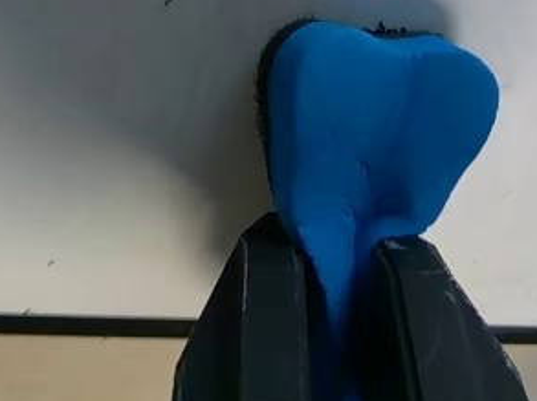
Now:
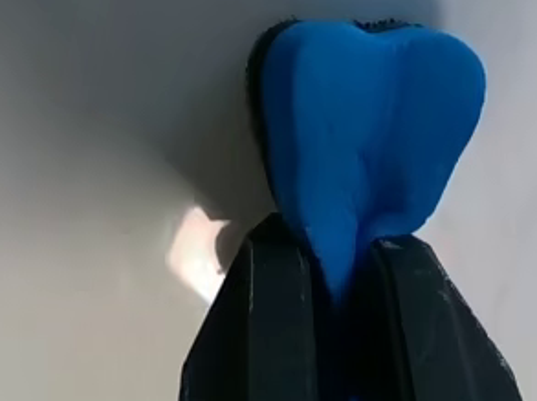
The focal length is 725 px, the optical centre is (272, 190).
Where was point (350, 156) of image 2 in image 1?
moved
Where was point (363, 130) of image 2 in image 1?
moved
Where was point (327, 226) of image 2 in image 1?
moved
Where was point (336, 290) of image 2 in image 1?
moved
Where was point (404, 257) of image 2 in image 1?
on the gripper
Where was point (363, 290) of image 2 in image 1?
on the gripper
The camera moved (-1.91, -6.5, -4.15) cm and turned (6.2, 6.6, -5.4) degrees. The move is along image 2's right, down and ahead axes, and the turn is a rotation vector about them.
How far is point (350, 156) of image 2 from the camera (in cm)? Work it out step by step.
In image 1: it moved, so can't triangulate
Estimated depth ~ 11.0 cm
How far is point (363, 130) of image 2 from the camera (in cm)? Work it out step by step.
In image 1: it moved, so can't triangulate
Estimated depth ~ 10.9 cm
